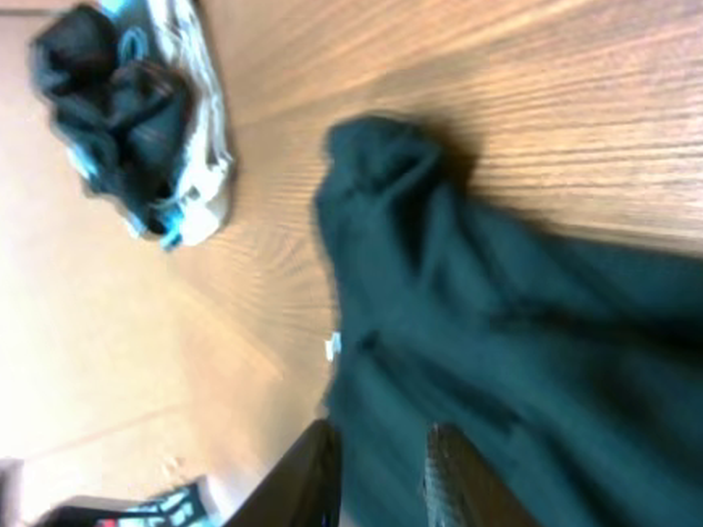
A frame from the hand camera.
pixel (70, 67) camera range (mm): 464
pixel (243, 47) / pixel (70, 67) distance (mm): 159
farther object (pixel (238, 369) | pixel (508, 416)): pixel (238, 369)
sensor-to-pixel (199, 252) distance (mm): 691
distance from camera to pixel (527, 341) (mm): 180
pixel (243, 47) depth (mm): 431
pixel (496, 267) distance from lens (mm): 198
